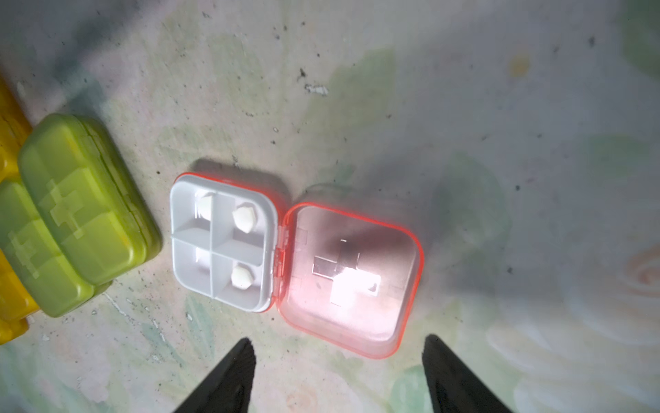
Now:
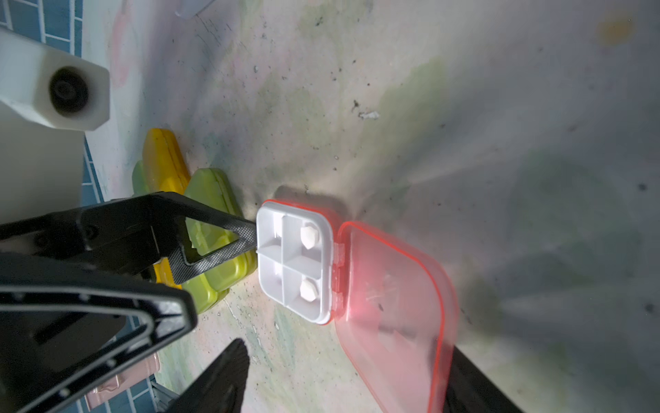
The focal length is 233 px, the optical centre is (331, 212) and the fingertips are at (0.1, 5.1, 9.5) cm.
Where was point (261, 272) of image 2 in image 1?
[176, 259]
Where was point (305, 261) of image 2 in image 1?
[238, 245]
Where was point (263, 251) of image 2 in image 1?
[179, 235]
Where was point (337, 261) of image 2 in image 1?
[281, 245]
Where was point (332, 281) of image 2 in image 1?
[274, 266]
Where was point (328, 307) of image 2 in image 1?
[268, 293]
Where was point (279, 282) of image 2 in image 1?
[204, 271]
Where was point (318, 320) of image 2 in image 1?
[256, 308]
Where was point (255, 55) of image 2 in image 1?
out of view
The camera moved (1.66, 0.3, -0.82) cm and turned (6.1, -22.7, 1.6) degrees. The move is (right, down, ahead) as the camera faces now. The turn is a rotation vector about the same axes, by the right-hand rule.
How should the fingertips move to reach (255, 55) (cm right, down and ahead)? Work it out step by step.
In image 1: out of view, so can't triangulate
Estimated depth: about 16.0 cm
Right of the camera: about -5.3 cm
Down from the camera: about -10.1 cm
From the fingertips = (right, down, depth) - fingertips = (-5.3, -10.1, 16.0) - (0.1, 5.1, 9.5) = (-5.4, -15.2, 6.5) cm
Would the fingertips close on that exact spot? no
